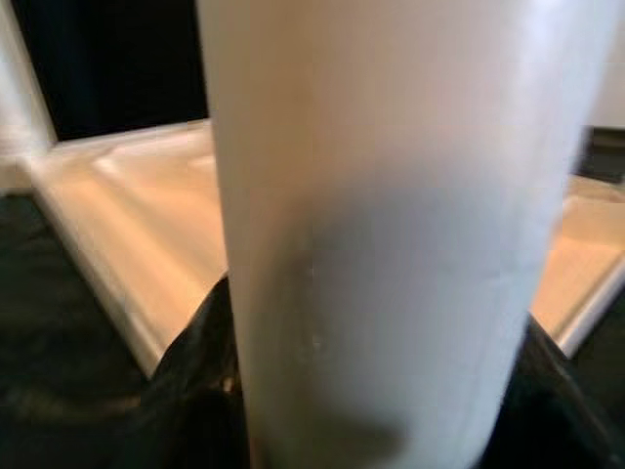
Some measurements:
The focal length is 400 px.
> Tell me the distance from the viewpoint to the spot at pixel [299, 94]. Use a full sentence.
From the viewpoint of this photo, the spot at pixel [299, 94] is 5.0 cm away.
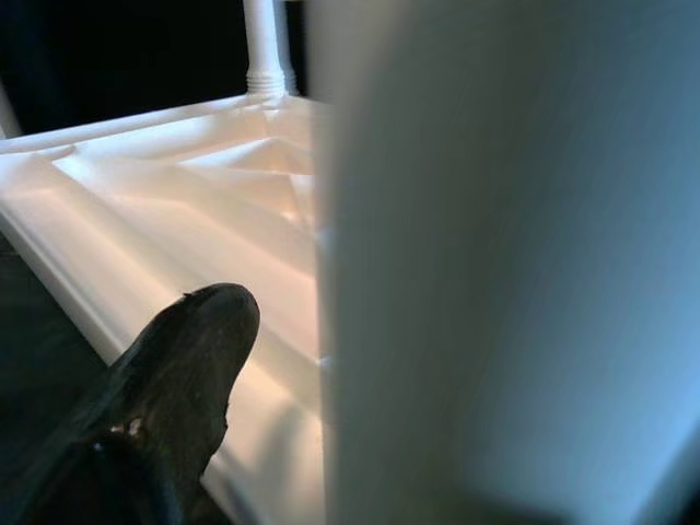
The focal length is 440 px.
> Tell me the distance from the viewpoint to the spot at pixel [476, 237]. Use a full sentence.
From the viewpoint of this photo, the spot at pixel [476, 237] is 7.9 cm away.
